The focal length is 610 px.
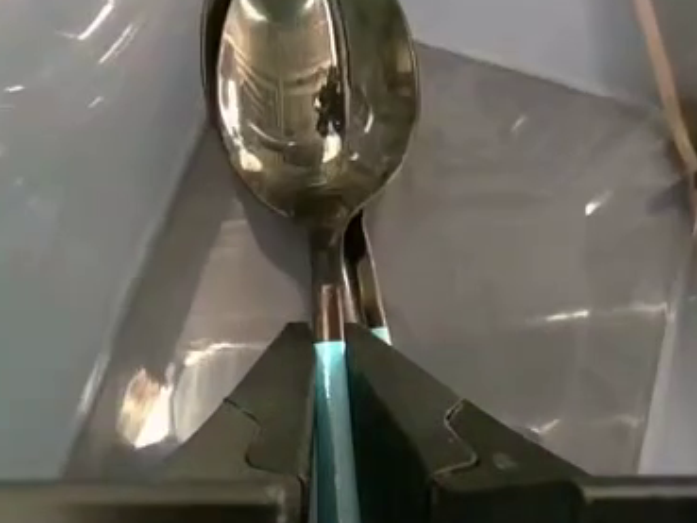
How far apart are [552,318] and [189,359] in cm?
8.5

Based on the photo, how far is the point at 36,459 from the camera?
13.0cm

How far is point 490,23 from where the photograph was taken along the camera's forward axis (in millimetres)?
176

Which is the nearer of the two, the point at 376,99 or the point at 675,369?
the point at 376,99

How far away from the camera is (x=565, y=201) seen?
15.9 centimetres

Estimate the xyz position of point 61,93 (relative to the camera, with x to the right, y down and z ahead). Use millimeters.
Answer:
(-77, -45, 156)

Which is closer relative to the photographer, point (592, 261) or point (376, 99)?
point (376, 99)

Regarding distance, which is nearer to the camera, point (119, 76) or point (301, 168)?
point (301, 168)

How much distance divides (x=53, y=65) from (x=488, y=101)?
116 millimetres

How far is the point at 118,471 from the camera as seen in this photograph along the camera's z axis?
0.132 m

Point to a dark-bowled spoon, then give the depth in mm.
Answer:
(318, 87), 108 mm

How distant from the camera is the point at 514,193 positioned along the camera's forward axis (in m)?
0.158

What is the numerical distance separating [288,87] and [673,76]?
0.371 ft

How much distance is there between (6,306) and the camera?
0.140 metres

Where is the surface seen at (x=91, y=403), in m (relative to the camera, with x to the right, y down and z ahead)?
(-0.059, 0.032, 0.135)

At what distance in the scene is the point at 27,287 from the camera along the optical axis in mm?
142

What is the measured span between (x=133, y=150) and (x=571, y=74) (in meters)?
0.119

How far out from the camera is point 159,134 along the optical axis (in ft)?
0.504
